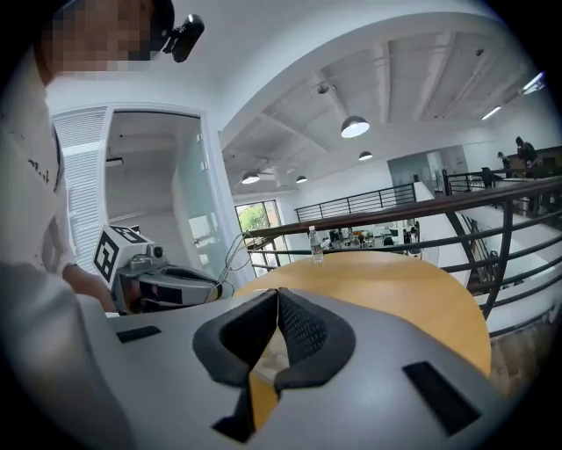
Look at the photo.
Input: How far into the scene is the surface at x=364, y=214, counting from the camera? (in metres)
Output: 0.812 metres
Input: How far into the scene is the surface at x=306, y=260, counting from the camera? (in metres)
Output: 0.958 metres
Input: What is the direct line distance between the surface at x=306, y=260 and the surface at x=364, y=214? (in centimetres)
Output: 52.6 centimetres
